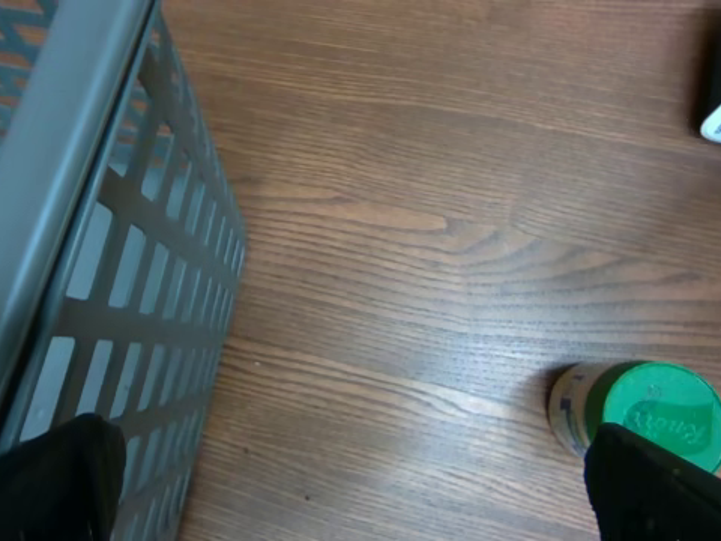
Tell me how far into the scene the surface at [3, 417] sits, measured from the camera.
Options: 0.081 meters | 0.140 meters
0.081 meters
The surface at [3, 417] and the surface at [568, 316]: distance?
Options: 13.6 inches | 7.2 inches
13.6 inches
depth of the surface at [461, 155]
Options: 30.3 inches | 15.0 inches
15.0 inches
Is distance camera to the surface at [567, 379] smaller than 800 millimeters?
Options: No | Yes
Yes
